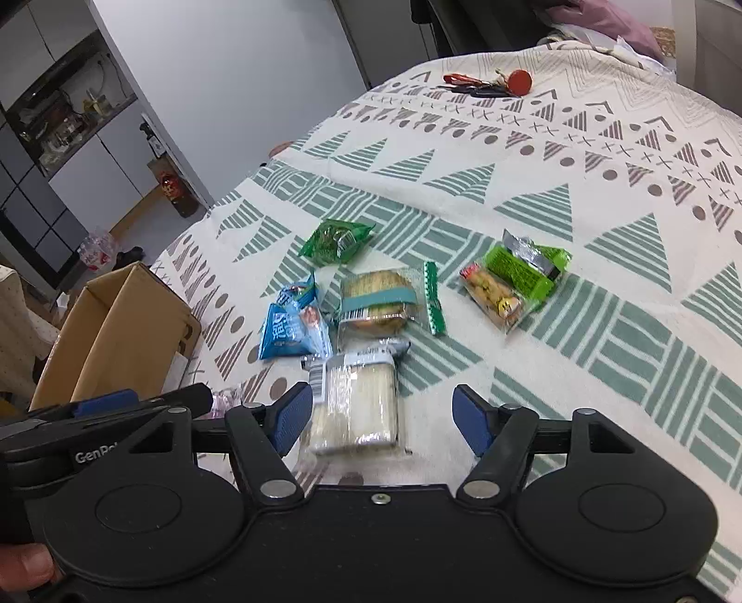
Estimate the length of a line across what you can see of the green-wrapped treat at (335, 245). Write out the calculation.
True size ≈ 3.7 cm
Opposite edges: (334, 262), (339, 220)
Apparent size = sqrt((339 - 334)^2 + (262 - 220)^2) = 42 px
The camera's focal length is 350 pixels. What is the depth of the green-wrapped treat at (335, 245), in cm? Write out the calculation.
Depth = focal length * true size / apparent size = 350 * 3.7 / 42 = 30.8 cm
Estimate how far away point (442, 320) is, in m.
0.223
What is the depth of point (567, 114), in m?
0.336
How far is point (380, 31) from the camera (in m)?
1.153
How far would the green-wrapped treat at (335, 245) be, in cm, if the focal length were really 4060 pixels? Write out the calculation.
Depth = focal length * true size / apparent size = 4060 * 3.7 / 42 = 357.7 cm
